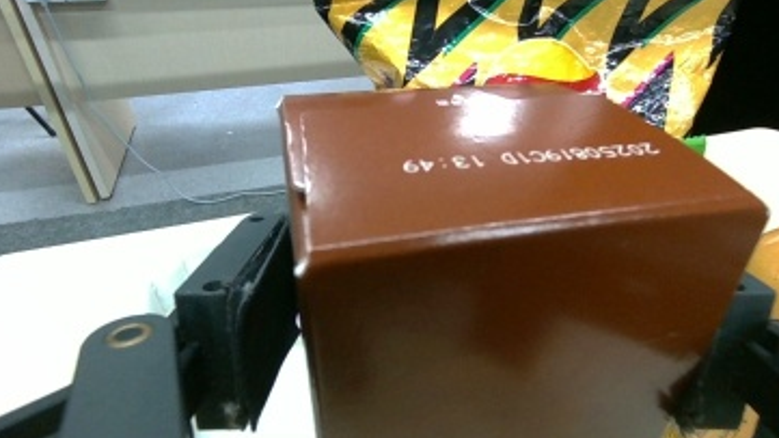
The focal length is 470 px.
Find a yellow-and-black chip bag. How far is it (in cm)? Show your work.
Pixel: (555, 24)
Opposite edges: (364, 69), (725, 40)
Span in pixels = sqrt((725 - 364)^2 + (69 - 40)^2) = 362 px
Actual span ≈ 15.4 cm
Distance = focal length * actual span / span in pixels = 470 * 15.4 / 362 = 20.0 cm
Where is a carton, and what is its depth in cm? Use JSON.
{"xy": [514, 275], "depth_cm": 5.5}
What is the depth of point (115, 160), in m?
1.59
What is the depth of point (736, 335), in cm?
7.4
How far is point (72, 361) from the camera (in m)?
0.27
